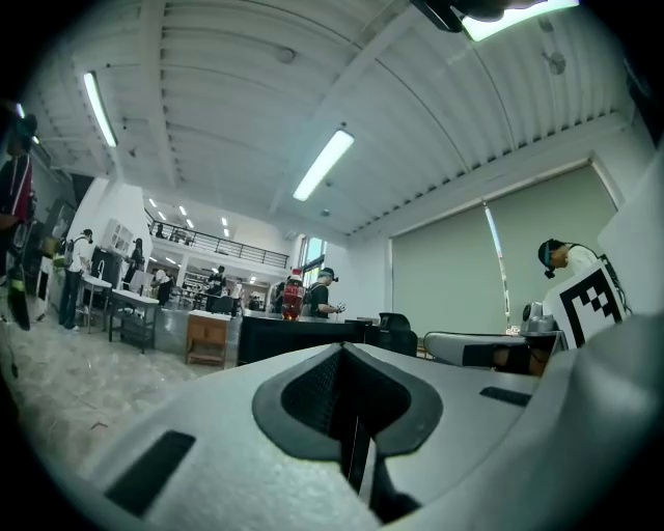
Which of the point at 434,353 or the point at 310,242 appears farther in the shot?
the point at 310,242

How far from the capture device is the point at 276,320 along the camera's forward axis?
1.182ft

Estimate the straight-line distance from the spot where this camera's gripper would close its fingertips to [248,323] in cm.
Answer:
30.9

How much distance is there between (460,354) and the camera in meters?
0.107

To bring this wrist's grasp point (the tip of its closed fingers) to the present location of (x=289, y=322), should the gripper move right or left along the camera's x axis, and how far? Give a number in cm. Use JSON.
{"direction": "left", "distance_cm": 12.4}

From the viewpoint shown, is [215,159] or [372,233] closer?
[215,159]

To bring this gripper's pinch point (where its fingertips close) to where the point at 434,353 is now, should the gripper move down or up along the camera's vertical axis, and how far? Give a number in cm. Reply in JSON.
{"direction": "down", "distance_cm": 3.8}

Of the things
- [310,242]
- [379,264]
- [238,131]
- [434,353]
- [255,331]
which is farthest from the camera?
[310,242]

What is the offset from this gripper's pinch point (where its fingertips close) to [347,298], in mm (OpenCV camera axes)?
(237, 651, 3144)

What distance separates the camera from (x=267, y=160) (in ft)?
5.758

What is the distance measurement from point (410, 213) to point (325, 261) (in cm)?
253.6

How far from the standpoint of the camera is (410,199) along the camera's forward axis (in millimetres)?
2299

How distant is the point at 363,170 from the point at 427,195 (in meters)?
1.079

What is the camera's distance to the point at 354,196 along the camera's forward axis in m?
2.390

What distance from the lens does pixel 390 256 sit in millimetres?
2773

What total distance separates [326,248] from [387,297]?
7.643ft

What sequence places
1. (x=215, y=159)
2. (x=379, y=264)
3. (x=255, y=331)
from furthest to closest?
(x=379, y=264) → (x=215, y=159) → (x=255, y=331)

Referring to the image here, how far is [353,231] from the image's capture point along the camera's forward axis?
3503mm

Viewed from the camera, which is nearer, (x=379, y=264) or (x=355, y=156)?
(x=355, y=156)

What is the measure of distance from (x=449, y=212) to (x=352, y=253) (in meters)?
2.044

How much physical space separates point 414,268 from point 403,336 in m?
1.609

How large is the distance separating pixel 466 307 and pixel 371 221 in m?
2.211

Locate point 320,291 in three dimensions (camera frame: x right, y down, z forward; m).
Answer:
(-0.181, 0.320, 1.822)

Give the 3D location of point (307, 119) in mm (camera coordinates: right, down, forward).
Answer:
(-285, -1493, 1255)

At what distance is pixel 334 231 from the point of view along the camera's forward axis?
3458 millimetres

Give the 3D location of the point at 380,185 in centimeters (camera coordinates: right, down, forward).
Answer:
(65.3, -116.6, 209.7)

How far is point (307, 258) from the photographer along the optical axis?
5.211 m
